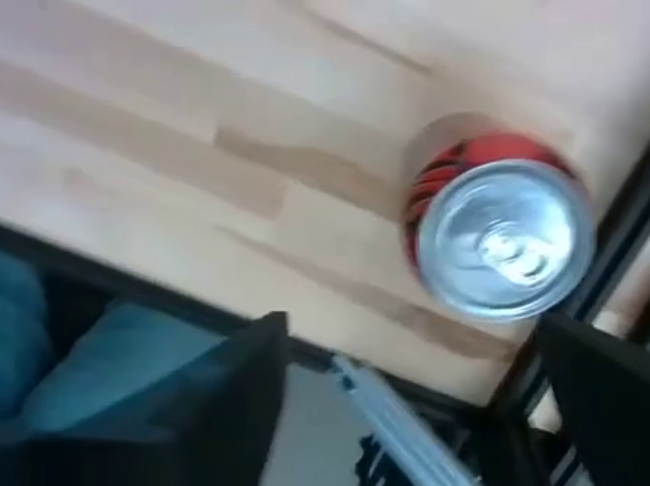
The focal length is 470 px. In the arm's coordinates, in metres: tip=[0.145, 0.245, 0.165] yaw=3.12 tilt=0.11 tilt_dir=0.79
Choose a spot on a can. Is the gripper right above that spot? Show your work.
Can: pixel (498, 223)
Where the gripper would land: (425, 242)
Error right in the image ≈ 0.024 m
Error up in the image ≈ 0.008 m
Image right, in the arm's axes = (cos(yaw), sin(yaw)) = (cos(3.12), sin(3.12)) = (-1.000, 0.022)
Image up, in the arm's axes = (-sin(yaw), cos(yaw)) = (-0.022, -1.000)
Move = error right * image right + error up * image up = 0.024 * (-1.000, 0.022) + 0.008 * (-0.022, -1.000) = (-0.024, -0.007) m
Target = tip + move = (0.145, 0.245) + (-0.024, -0.007) = (0.121, 0.238) m
Distance to move = sqrt((-0.024)^2 + (-0.007)^2) = 0.025 m
Lined up (within 0.02 m)? 0.025 >= 0.02, so no
